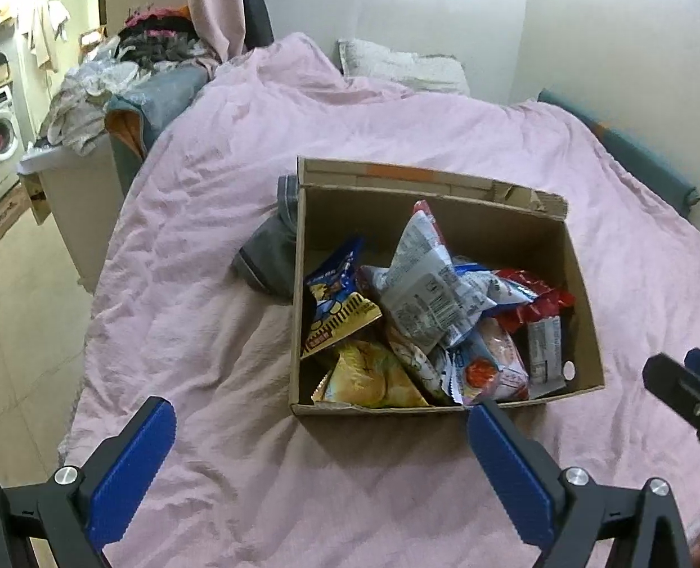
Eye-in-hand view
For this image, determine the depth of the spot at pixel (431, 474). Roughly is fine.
10 inches
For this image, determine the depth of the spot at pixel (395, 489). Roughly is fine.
10 inches
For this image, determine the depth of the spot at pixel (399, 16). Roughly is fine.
50 inches
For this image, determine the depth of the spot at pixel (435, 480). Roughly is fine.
10 inches
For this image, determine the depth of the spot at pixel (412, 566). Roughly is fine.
8 inches
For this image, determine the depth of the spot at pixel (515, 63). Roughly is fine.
58 inches
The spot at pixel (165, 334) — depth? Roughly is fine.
13 inches
